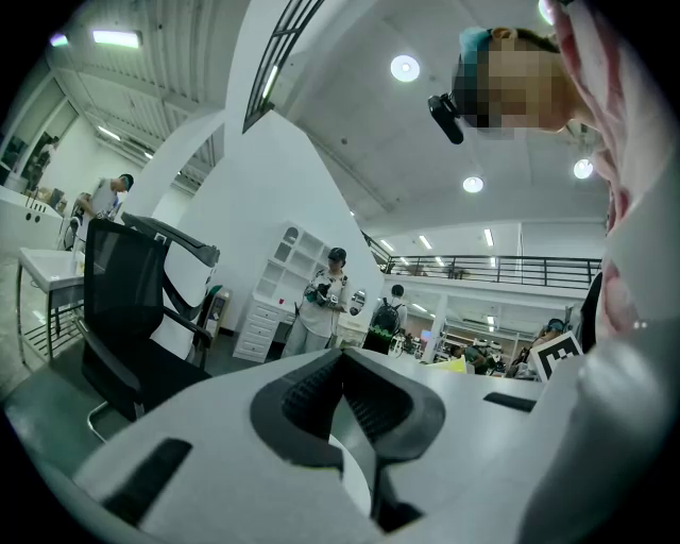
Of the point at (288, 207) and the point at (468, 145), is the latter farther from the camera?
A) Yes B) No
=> A)
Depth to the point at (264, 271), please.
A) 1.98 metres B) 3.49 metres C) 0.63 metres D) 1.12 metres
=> A)
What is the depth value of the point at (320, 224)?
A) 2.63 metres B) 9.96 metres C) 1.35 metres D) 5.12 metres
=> A)
